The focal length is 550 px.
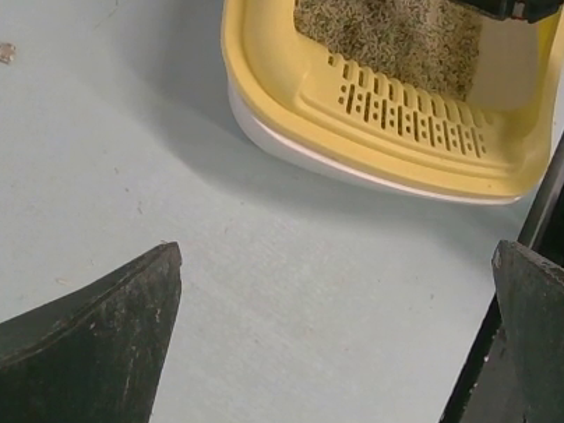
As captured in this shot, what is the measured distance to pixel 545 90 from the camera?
1.345 feet

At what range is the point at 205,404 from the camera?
371 mm

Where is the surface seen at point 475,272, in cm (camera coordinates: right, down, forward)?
(17.2, 5.5, 47.4)

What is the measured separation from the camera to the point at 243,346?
1.270 ft

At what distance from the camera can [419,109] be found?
0.374 metres

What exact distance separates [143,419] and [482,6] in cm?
34.1

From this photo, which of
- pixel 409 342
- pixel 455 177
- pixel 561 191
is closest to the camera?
pixel 455 177

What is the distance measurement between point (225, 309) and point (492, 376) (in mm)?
238

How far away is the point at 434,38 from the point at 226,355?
33.4cm

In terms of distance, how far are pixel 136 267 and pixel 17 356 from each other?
45mm

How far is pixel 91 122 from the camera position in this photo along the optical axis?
1.246 ft

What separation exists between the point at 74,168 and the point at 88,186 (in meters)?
0.015

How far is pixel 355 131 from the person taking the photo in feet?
1.127

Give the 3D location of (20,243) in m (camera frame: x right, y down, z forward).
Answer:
(-0.158, 0.019, 0.351)

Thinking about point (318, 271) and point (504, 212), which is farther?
point (504, 212)

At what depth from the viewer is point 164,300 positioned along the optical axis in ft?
0.453

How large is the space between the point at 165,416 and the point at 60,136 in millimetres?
193

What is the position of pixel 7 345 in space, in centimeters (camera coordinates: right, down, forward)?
(-3.9, 1.9, 8.4)

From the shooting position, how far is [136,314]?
12.0 centimetres

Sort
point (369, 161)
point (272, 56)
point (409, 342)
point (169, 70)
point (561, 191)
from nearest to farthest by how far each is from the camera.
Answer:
point (272, 56)
point (369, 161)
point (169, 70)
point (409, 342)
point (561, 191)

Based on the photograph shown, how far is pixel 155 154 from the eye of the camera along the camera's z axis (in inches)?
15.40

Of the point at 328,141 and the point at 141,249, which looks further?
the point at 141,249

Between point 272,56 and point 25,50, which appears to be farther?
point 25,50
